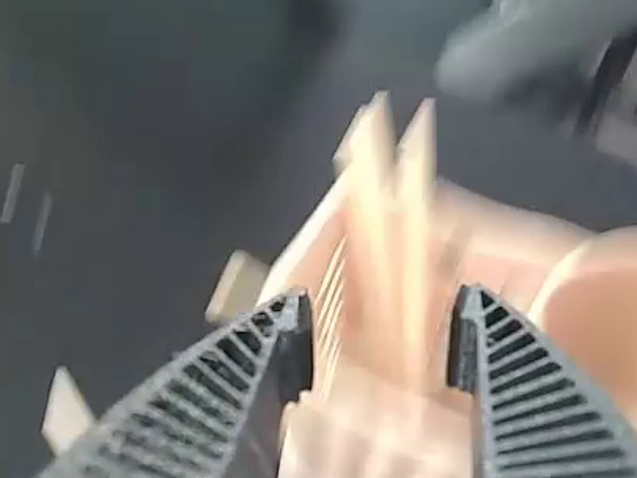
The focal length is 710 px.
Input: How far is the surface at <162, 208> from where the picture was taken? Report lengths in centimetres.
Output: 39.6 cm.
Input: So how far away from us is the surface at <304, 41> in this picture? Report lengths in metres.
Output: 0.458 m.
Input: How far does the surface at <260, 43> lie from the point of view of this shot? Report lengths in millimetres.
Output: 460 mm.
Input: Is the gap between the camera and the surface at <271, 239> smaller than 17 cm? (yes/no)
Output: No.
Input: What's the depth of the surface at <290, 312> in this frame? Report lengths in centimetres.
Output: 12.4 cm.
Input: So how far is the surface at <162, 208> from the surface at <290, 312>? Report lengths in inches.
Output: 11.2 in.
